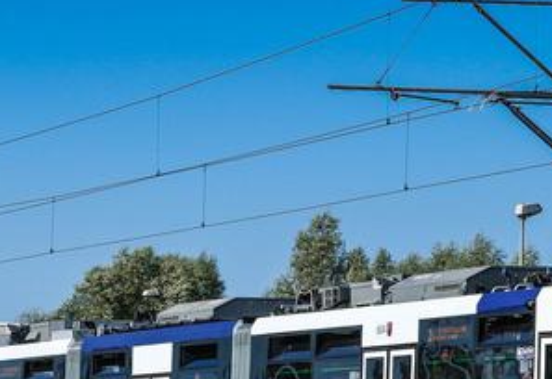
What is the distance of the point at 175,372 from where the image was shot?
3303 centimetres

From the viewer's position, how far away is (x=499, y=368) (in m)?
25.6

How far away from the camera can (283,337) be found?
3038 cm

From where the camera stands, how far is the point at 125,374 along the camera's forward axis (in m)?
34.4

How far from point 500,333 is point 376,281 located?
413 centimetres

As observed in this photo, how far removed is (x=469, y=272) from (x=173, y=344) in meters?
7.26

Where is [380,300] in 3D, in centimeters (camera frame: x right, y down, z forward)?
(148, 158, 2898)

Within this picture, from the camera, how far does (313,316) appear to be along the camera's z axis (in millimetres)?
29771

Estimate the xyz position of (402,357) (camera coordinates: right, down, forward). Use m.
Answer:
(1.71, 2.28, 27.48)

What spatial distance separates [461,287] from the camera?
27.3 metres

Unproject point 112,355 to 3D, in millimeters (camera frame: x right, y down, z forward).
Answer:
(-2810, 2858, 34952)

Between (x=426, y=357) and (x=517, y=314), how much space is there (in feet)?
6.58

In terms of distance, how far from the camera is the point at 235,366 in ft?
103

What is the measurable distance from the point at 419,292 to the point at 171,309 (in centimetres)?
827

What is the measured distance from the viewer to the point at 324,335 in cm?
2934

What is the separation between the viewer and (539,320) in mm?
24956

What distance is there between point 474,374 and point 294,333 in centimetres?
468
